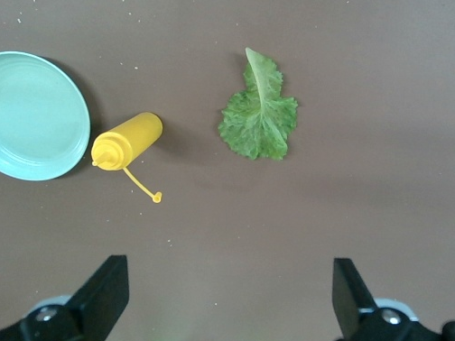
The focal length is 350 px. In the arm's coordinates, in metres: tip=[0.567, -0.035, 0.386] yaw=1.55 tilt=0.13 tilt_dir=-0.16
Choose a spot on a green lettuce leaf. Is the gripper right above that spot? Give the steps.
Green lettuce leaf: at (259, 118)
Where the gripper would land: (251, 119)
Gap right in the picture: about 0.012 m
Gap up in the picture: about 0.000 m
Picture right, in the arm's axes = (cos(yaw), sin(yaw)) = (cos(1.55), sin(1.55)) = (0.021, 1.000)
Picture up, in the arm's axes = (-sin(yaw), cos(yaw)) = (-1.000, 0.021)
Move = gap right * picture right + gap up * picture up = 0.012 * (0.021, 1.000) + 0.000 * (-1.000, 0.021) = (0.000, 0.012) m
Goal = tip + move = (0.567, -0.035) + (0.000, 0.012) = (0.567, -0.023) m
Length of the move = sqrt(0.000^2 + 0.012^2) = 0.012 m
Lined up (within 0.02 m)? 0.012 < 0.02, so yes
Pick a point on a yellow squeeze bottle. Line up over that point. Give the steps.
Yellow squeeze bottle: at (116, 146)
Where the gripper would land: (251, 119)
Gap right in the picture: about -0.152 m
Gap up in the picture: about -0.007 m
Picture right, in the arm's axes = (cos(yaw), sin(yaw)) = (cos(1.55), sin(1.55)) = (0.021, 1.000)
Picture up, in the arm's axes = (-sin(yaw), cos(yaw)) = (-1.000, 0.021)
Move = gap right * picture right + gap up * picture up = -0.152 * (0.021, 1.000) + (-0.007) * (-1.000, 0.021) = (0.004, -0.152) m
Goal = tip + move = (0.567, -0.035) + (0.004, -0.152) = (0.571, -0.187) m
Length of the move = sqrt(0.004^2 + (-0.152)^2) = 0.152 m
Already lined up (within 0.02 m)? 0.152 >= 0.02, so no
